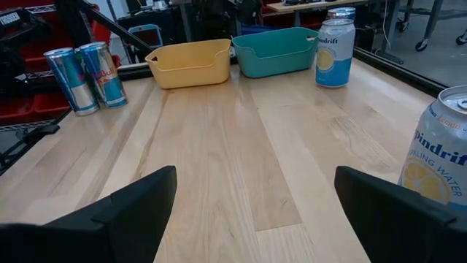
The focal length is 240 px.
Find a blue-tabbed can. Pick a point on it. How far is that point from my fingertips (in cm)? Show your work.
Where the fingertips would meet: pixel (257, 172), depth ~ 10.9 cm
Blue-tabbed can: pixel (95, 50), depth ~ 46.9 cm
Forward = object depth - fingertip depth = 46.9 - 10.9 = 36.0 cm
Right of the fingertips ~ -29.0 cm
Down from the fingertips ~ -18.2 cm
Total distance = sqrt(forward**2 + right**2 + down**2) = sqrt(36.0**2 + (-29.0)**2 + (-18.2)**2) = 49.7 cm
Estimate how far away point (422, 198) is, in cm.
7.4
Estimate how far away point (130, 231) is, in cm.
6.9
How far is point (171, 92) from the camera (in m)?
0.566
